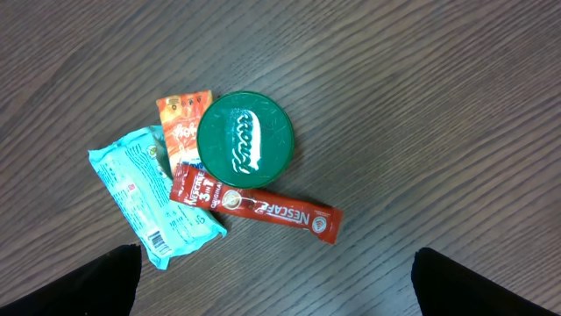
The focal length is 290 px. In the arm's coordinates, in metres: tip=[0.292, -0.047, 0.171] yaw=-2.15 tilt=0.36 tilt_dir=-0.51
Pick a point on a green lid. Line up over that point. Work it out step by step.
Green lid: pixel (246, 132)
Spot straight below the gripper: (284, 180)
Offset right in the picture ≈ -0.025 m
Offset up in the picture ≈ 0.043 m
Picture right, in the arm's axes = (cos(yaw), sin(yaw)) = (cos(-2.15), sin(-2.15)) = (-0.547, -0.837)
Picture up, in the arm's axes = (-sin(yaw), cos(yaw)) = (0.837, -0.547)
Move = offset right × picture right + offset up × picture up = -0.025 × (-0.547, -0.837) + 0.043 × (0.837, -0.547) = (0.050, -0.003) m
Target = tip + move = (0.292, -0.047) + (0.050, -0.003) = (0.342, -0.050) m
Distance to move = √(0.050² + (-0.003)²) = 0.050 m
Already lined up (within 0.02 m)? 0.050 ≥ 0.02, so no
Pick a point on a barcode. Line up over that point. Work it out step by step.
Barcode: pixel (154, 238)
Spot straight below the gripper: (284, 180)
Offset right in the picture ≈ -0.119 m
Offset up in the picture ≈ -0.053 m
Picture right, in the arm's axes = (cos(yaw), sin(yaw)) = (cos(-2.15), sin(-2.15)) = (-0.547, -0.837)
Picture up, in the arm's axes = (-sin(yaw), cos(yaw)) = (0.837, -0.547)
Move = offset right × picture right + offset up × picture up = -0.119 × (-0.547, -0.837) + (-0.053) × (0.837, -0.547) = (0.021, 0.129) m
Target = tip + move = (0.292, -0.047) + (0.021, 0.129) = (0.313, 0.082) m
Distance to move = √(0.021² + 0.129²) = 0.131 m
Already lined up (within 0.02 m)? 0.131 ≥ 0.02, so no
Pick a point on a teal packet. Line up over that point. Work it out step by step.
Teal packet: pixel (173, 227)
Spot straight below the gripper: (284, 180)
Offset right in the picture ≈ -0.100 m
Offset up in the picture ≈ -0.042 m
Picture right, in the arm's axes = (cos(yaw), sin(yaw)) = (cos(-2.15), sin(-2.15)) = (-0.547, -0.837)
Picture up, in the arm's axes = (-sin(yaw), cos(yaw)) = (0.837, -0.547)
Move = offset right × picture right + offset up × picture up = -0.100 × (-0.547, -0.837) + (-0.042) × (0.837, -0.547) = (0.020, 0.107) m
Target = tip + move = (0.292, -0.047) + (0.020, 0.107) = (0.312, 0.060) m
Distance to move = √(0.020² + 0.107²) = 0.109 m
Already lined up (within 0.02 m)? 0.109 ≥ 0.02, so no
